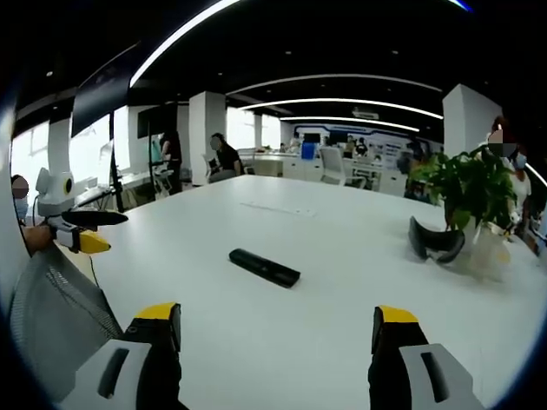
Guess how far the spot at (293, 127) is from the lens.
5527mm
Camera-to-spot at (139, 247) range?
384mm
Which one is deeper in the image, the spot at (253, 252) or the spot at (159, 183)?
the spot at (159, 183)
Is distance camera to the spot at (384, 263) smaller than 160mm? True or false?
false
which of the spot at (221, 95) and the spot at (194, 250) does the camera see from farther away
the spot at (221, 95)
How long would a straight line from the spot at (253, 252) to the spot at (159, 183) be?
2178mm
